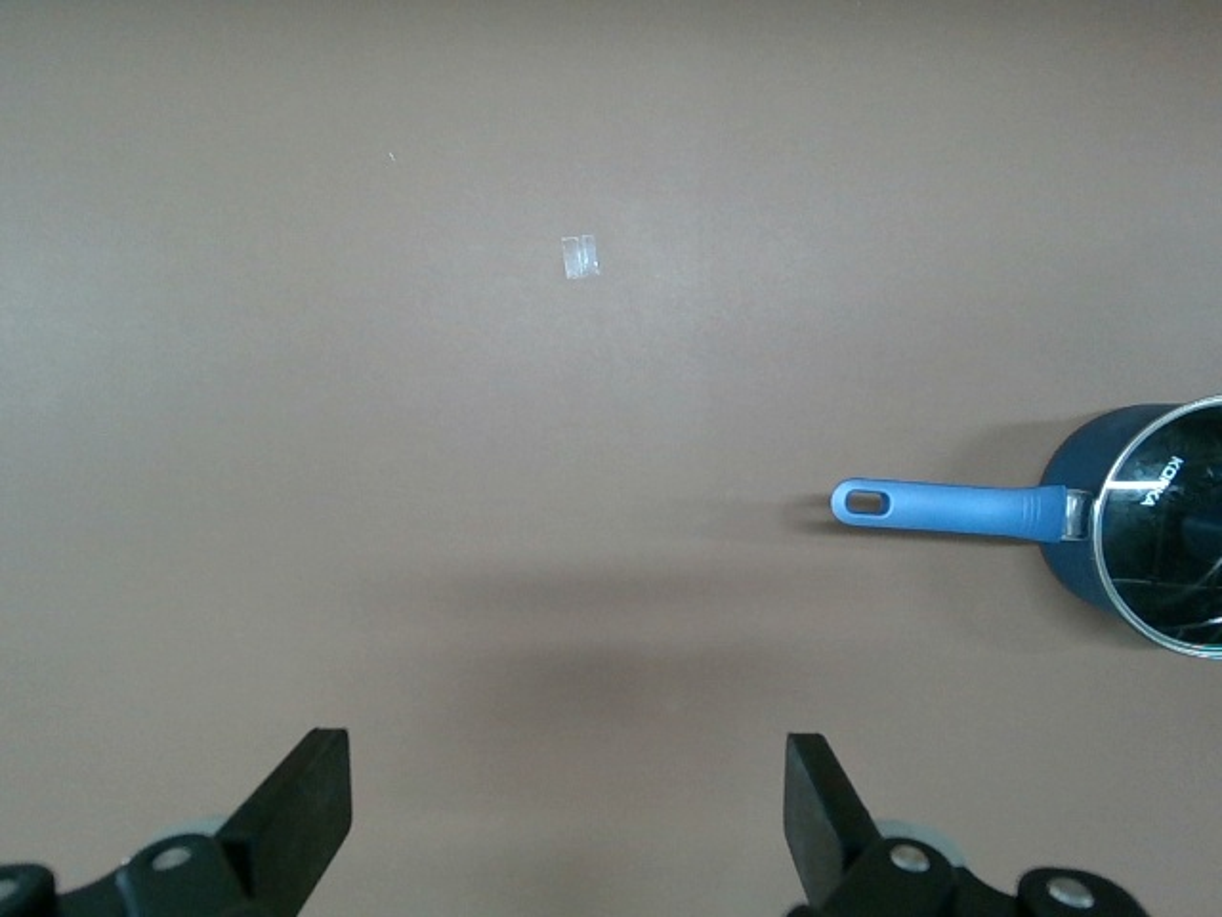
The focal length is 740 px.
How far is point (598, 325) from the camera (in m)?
0.552
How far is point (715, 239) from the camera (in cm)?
54.4
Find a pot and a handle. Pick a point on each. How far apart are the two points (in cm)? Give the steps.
Pot: at (1121, 514), depth ≈ 46.8 cm
Handle: at (1028, 514), depth ≈ 46.9 cm
Difference in the image plane ≈ 6.0 cm
Depth difference = 46.9 − 46.8 = 0.1 cm
Distance = √(difference in the image plane² + depth difference²) = √(6.0² + 0.1²) = 6.0 cm
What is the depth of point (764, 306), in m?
0.547
